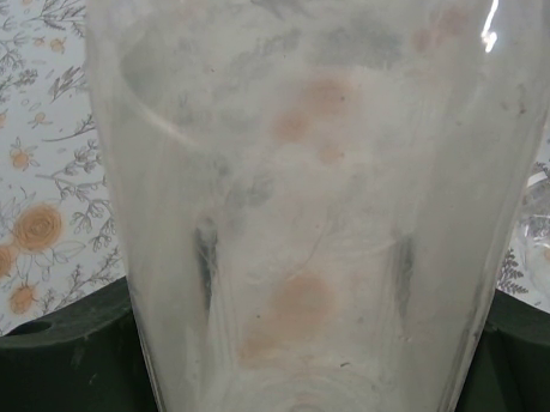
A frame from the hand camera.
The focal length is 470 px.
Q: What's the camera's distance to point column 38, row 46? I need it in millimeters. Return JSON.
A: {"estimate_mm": 445}
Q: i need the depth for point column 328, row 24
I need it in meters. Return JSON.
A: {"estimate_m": 0.432}
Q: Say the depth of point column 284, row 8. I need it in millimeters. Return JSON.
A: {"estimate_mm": 439}
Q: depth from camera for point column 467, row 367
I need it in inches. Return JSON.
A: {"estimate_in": 3.0}
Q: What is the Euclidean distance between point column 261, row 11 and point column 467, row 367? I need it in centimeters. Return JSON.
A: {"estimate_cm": 42.4}
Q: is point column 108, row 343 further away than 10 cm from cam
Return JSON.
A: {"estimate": false}
